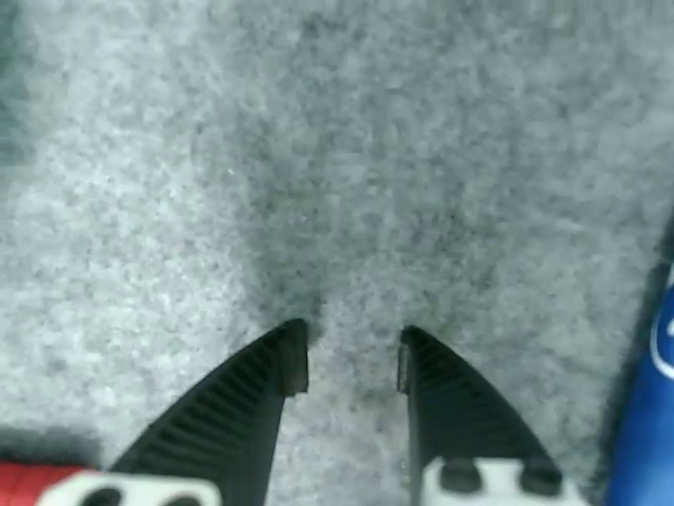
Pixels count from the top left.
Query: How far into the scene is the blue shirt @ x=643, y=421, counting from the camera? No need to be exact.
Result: roughly 13 centimetres
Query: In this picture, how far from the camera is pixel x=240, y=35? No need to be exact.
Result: roughly 10 centimetres
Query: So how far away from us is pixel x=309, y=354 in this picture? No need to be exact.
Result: roughly 13 centimetres
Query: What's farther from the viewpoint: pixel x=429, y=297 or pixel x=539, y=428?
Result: pixel x=539, y=428
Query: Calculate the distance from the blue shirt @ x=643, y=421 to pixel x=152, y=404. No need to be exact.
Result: roughly 14 centimetres
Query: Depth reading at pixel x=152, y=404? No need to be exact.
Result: roughly 13 centimetres
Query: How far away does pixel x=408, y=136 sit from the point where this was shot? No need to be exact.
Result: roughly 11 centimetres
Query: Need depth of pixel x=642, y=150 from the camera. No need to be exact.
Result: roughly 11 centimetres
